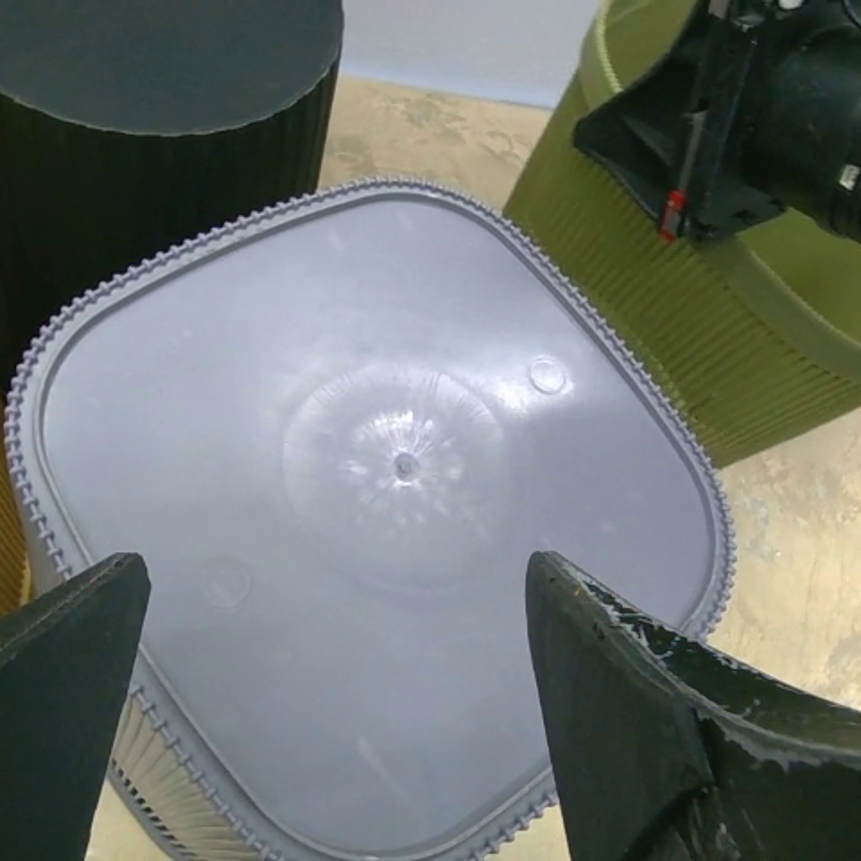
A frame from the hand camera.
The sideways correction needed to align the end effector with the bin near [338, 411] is 5 millimetres left.
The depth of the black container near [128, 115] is 297 millimetres.
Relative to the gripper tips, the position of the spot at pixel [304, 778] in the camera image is lower.
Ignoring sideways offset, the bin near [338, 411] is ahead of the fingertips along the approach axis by 87 millimetres.
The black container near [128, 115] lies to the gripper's left.
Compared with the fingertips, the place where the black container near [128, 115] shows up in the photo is higher.
